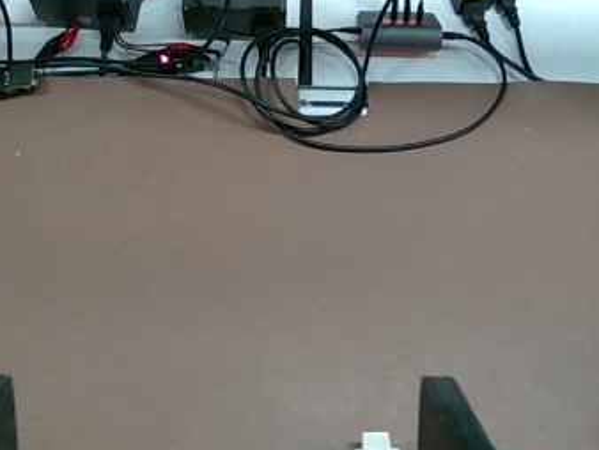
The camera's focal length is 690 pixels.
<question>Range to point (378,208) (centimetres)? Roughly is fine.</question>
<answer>Its depth is about 72 centimetres.</answer>
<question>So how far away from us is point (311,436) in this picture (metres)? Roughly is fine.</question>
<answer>Looks like 0.64 metres.</answer>
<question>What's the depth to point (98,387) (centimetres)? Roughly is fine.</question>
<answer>I'd estimate 64 centimetres.</answer>
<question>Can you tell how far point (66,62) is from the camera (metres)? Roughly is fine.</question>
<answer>Close to 0.76 metres.</answer>
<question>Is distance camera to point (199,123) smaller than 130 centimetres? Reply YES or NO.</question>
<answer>YES</answer>
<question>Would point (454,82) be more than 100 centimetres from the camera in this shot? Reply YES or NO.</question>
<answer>NO</answer>
